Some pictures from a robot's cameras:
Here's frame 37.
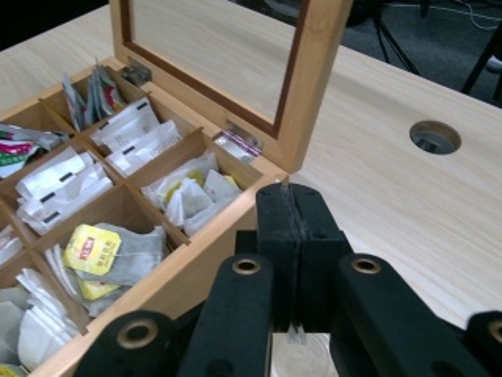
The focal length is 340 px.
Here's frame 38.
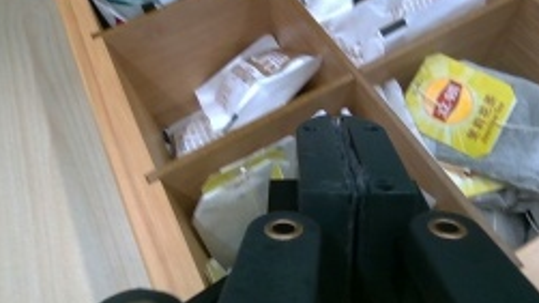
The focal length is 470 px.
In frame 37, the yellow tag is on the left.
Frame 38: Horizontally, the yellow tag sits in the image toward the right.
